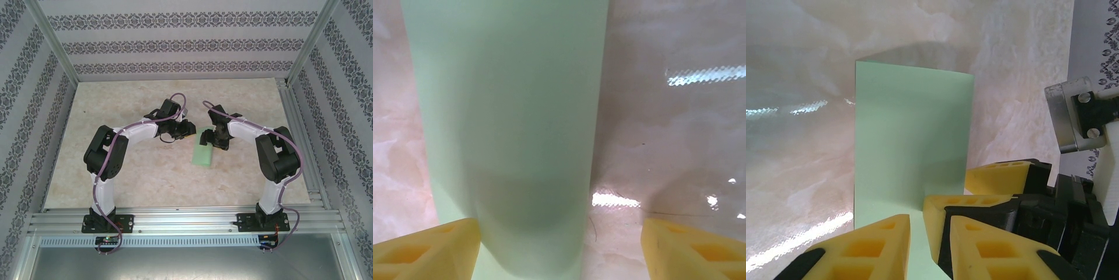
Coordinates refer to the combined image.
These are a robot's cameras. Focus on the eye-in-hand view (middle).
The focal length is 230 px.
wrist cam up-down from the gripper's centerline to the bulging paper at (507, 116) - Up by 4.5 cm
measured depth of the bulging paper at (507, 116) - 8.0 cm
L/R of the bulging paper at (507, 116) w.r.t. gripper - Left
